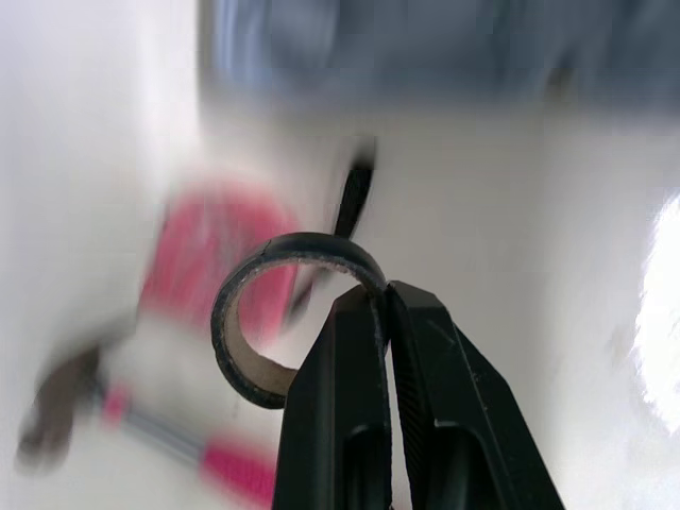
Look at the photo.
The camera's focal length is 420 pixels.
The z-distance from the camera to the tape roll located at (308, 247) is 85 mm.
For the surface at (141, 279) versus the surface at (448, 329), closer to the camera is the surface at (448, 329).
The estimated depth of the surface at (338, 179) from the camera is 162 mm.
The z-distance from the camera to the surface at (215, 147) is 164 mm.
